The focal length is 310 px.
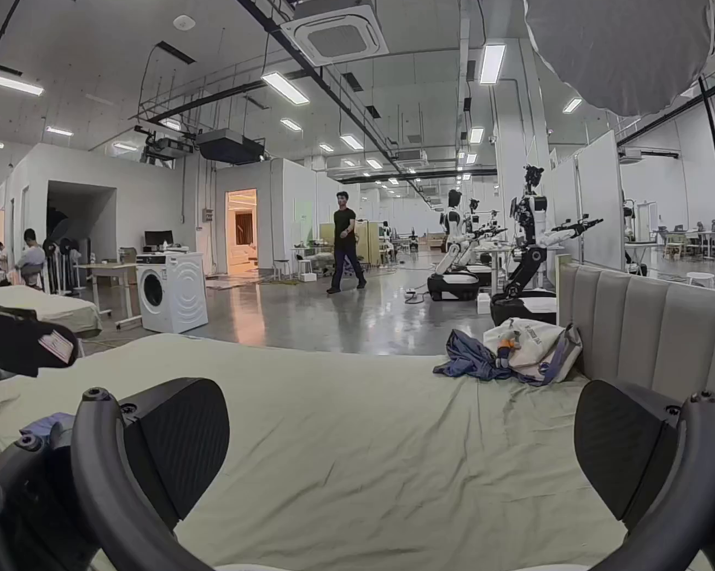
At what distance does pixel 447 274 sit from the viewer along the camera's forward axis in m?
4.407

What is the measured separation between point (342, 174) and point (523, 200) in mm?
6228

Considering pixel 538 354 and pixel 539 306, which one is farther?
pixel 539 306

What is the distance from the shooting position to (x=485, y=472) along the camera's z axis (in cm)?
52.6

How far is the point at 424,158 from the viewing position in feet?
24.353

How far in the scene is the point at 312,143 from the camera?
755.6 cm

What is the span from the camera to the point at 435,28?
14.444ft

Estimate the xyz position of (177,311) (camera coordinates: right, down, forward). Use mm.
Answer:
(-1918, 327, 3010)

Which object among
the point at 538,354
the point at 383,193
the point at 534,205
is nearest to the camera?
the point at 538,354

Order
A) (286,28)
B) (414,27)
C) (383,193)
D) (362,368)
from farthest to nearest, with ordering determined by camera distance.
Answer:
(383,193)
(414,27)
(286,28)
(362,368)

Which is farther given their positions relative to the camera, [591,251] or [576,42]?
[591,251]

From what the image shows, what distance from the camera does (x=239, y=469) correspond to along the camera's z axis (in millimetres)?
584

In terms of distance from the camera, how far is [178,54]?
465.2cm

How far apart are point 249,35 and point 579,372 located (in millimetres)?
6747

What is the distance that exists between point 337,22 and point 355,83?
177.72 inches

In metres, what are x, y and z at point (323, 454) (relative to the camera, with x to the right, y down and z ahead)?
(-0.086, 0.385, 0.651)

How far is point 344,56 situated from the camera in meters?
3.223

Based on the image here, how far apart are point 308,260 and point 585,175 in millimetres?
5799

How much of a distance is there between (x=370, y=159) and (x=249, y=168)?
10.345 feet

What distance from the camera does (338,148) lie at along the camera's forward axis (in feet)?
25.184

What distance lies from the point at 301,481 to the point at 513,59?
24.135 ft

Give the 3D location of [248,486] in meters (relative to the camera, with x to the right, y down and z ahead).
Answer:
(-0.229, 0.410, 0.533)
